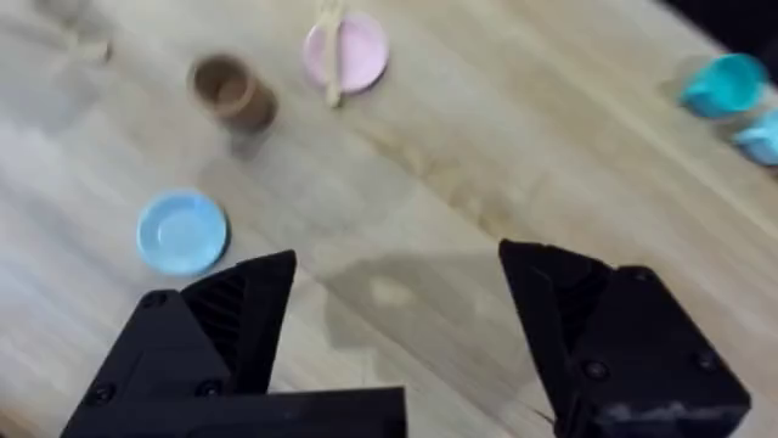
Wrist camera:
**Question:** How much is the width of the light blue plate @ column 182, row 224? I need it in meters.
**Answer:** 0.080

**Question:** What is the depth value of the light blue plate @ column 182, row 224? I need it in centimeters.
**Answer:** 41.1

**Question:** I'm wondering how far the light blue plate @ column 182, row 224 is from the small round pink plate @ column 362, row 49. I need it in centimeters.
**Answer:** 23.9

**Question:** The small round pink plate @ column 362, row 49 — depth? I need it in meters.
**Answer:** 0.437

